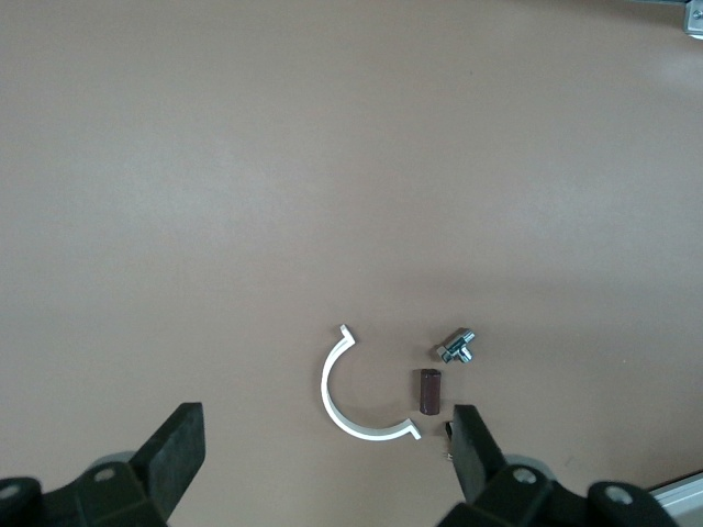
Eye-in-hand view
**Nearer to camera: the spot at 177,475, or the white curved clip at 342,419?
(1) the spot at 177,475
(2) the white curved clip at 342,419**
1

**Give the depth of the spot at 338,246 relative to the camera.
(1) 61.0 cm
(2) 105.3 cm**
1

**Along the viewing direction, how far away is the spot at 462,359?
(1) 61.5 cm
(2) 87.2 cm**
1

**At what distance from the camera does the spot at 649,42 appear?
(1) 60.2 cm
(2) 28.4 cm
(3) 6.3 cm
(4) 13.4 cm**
1

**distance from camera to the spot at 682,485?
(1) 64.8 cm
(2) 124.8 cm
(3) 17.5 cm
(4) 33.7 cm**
1

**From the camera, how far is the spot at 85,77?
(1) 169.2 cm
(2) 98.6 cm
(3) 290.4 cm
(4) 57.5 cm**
4

